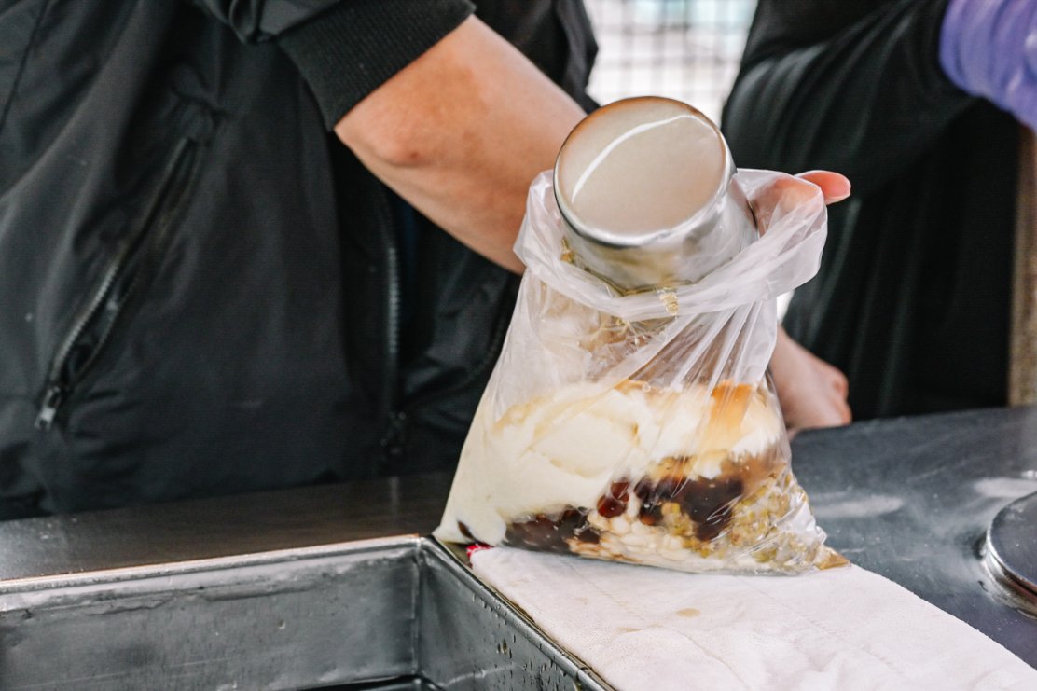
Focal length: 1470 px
Relative to the camera, the jacket zipper near (117, 287) sits at a depth of 0.84 metres.
Along the camera's viewing axis, the stainless steel cup near (651, 194) is 0.61 metres out.
The camera depth at the spot at pixel (248, 76) is 0.87 metres.
